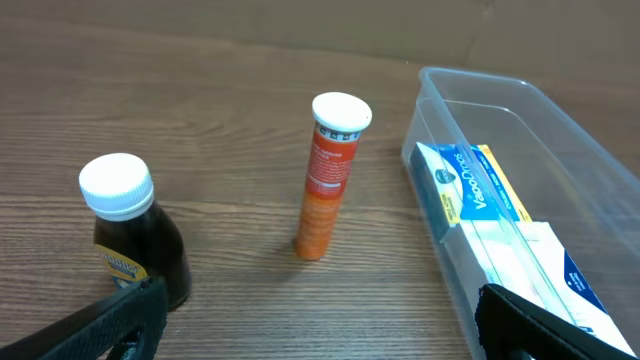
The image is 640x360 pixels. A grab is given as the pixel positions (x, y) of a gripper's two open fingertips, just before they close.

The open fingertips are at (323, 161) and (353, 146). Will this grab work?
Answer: No

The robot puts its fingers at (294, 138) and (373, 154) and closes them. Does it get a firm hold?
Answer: Yes

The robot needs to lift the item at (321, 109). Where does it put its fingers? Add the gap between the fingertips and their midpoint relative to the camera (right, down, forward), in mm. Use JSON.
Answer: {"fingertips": [[290, 139], [376, 158]], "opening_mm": 55, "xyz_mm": [7, -20, 202]}

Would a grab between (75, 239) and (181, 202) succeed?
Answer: Yes

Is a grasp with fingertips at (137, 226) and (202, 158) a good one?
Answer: No

